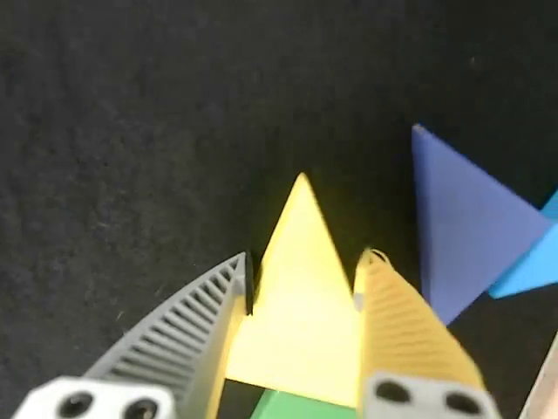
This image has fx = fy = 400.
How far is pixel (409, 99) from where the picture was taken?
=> 97 mm
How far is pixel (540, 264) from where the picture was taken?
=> 109 mm
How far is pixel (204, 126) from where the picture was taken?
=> 99 mm
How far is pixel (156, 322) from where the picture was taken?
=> 96 mm
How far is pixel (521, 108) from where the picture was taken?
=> 98 mm
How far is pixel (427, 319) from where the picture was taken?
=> 96 mm
